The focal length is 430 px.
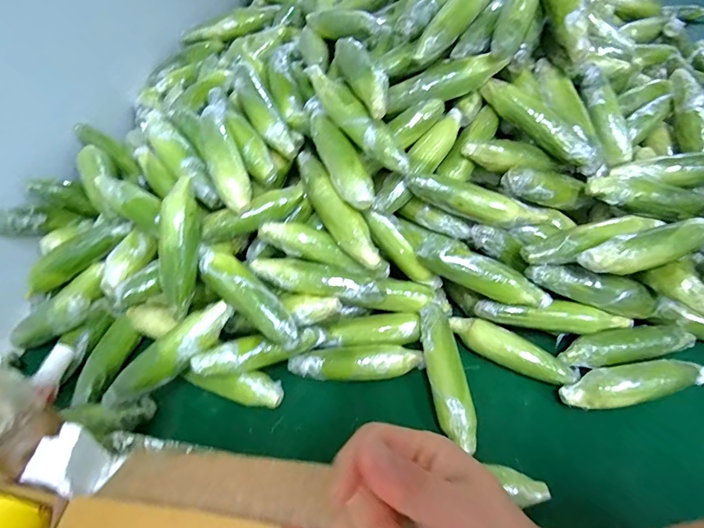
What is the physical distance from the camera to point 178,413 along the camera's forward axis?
677mm

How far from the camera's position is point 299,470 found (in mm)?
367

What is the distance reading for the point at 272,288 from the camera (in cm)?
70.4

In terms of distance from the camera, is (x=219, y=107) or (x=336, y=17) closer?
(x=219, y=107)

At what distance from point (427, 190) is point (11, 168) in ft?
7.82

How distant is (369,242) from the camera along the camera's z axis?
2.131 feet

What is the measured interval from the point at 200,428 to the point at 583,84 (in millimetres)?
892

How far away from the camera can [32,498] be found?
0.36 meters

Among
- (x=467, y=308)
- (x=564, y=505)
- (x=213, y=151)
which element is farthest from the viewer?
(x=467, y=308)

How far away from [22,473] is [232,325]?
1.289ft

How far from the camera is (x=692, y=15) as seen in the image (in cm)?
182.9

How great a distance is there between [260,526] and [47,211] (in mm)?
768

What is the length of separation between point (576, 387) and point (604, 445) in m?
0.09

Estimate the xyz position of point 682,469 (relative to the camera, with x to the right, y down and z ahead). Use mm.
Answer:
(474, 295, 610)

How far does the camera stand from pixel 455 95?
2.399 ft

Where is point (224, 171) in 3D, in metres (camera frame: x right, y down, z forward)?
(-0.202, -0.147, 0.676)

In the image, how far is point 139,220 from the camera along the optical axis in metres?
0.72

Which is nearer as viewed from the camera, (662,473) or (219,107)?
(662,473)

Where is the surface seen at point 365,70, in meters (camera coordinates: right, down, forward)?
(0.021, -0.299, 0.654)

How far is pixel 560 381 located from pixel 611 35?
2.385ft

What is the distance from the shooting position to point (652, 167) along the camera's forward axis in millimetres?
724

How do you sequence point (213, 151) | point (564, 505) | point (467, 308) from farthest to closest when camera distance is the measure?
point (467, 308) > point (213, 151) > point (564, 505)
